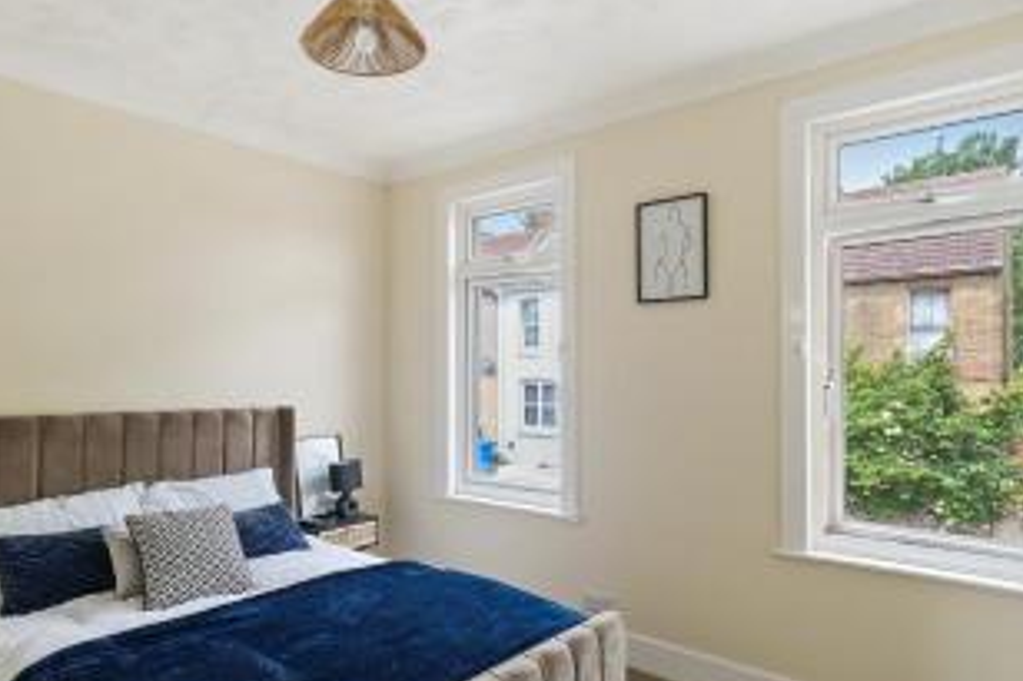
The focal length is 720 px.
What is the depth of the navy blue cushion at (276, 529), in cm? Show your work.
Opposite edges: (240, 541), (302, 526)
Actual span ≈ 28.9 cm
Span in the image = sqrt((302 - 240)^2 + (541 - 526)^2) = 64 px
Distance from the camera = focal length * actual span / span in the image = 720 * 28.9 / 64 = 325.1 cm
